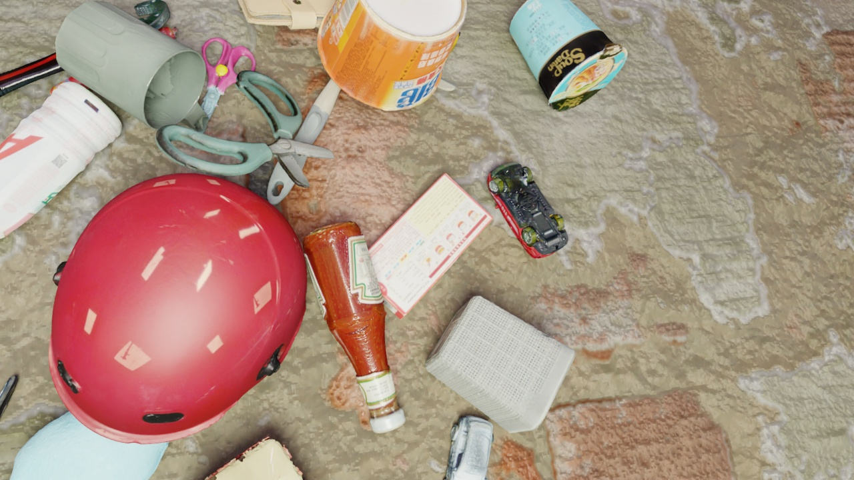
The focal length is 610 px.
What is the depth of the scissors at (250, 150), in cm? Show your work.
Edge pixels: (179, 164), (284, 88)
Actual size parallel to the image plane ≈ 12.7 cm
Size in the image = √((284 − 179)² + (164 − 88)²) = 130 px
Distance = focal length × actual size / size in the image = 610 × 12.7 / 130 = 59.6 cm
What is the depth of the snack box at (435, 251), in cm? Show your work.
Edge pixels: (479, 204), (384, 304)
Actual size parallel to the image plane ≈ 15.1 cm
Size in the image = √((479 − 384)² + (304 − 204)²) = 138 px
Distance = focal length × actual size / size in the image = 610 × 15.1 / 138 = 66.7 cm
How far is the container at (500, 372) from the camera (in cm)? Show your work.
Edge pixels: (443, 331), (555, 398)
Actual size parallel to the image plane ≈ 13.1 cm
Size in the image = √((555 − 443)² + (398 − 331)²) = 131 px
Distance = focal length × actual size / size in the image = 610 × 13.1 / 131 = 61.0 cm
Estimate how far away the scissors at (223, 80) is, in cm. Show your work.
Edge pixels: (208, 39), (208, 118)
Actual size parallel to the image plane ≈ 8.7 cm
Size in the image = 118 − 39 = 79 px
Distance = focal length × actual size / size in the image = 610 × 8.7 / 79 = 67.2 cm
